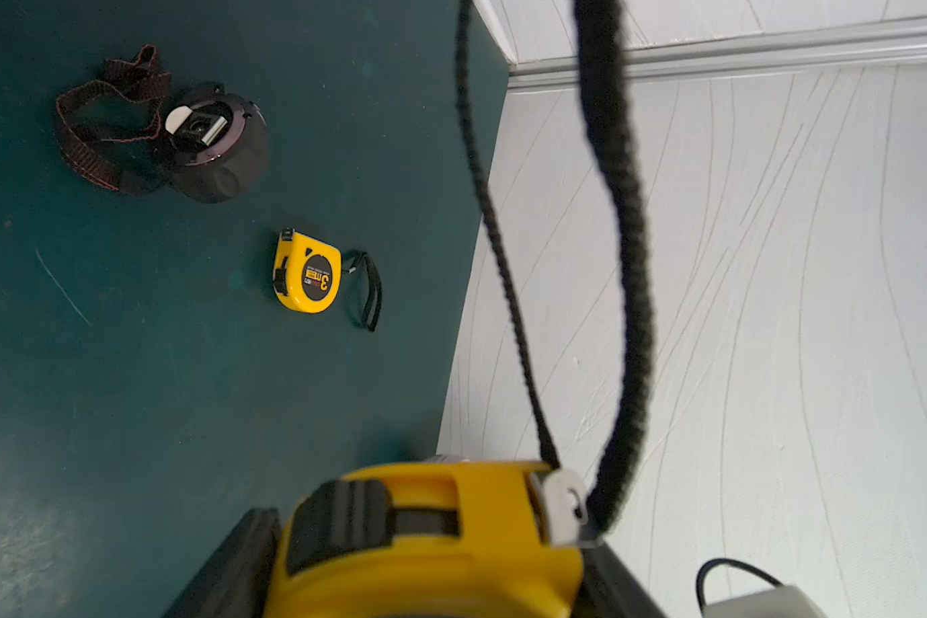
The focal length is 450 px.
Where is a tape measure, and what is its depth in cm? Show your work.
Location: (428, 575)
Opposite edges: (271, 579), (581, 579)
Span in pixels = 581 - 271 = 310 px
Real span ≈ 5.0 cm
Depth = focal length * real span / span in pixels = 450 * 5.0 / 310 = 7.3 cm
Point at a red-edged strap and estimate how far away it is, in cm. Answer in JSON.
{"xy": [136, 80], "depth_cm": 24.8}
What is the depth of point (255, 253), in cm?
32.9
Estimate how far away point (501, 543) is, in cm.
7.1
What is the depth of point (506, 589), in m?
0.068
